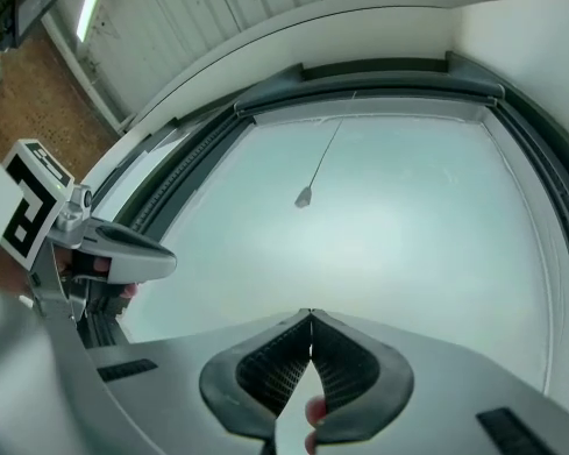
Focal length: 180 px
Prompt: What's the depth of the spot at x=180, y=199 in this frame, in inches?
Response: The camera is 18.1 in from the spot at x=180, y=199.

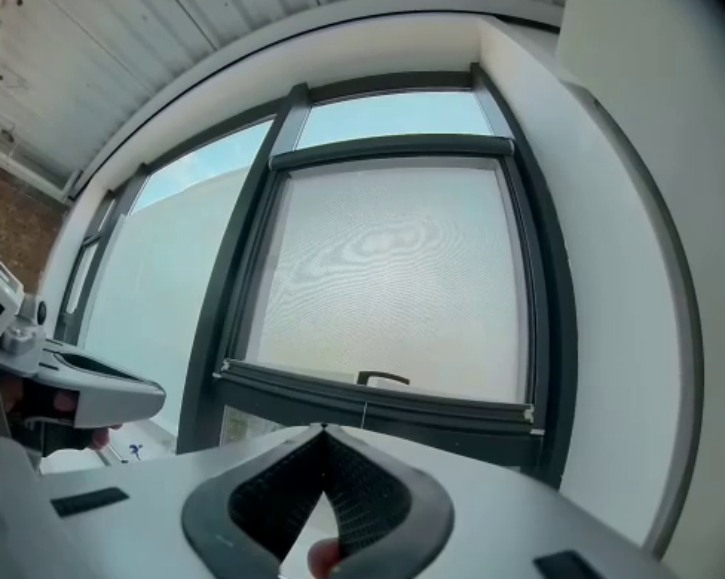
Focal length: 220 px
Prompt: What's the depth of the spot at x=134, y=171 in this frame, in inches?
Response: The camera is 49.1 in from the spot at x=134, y=171.

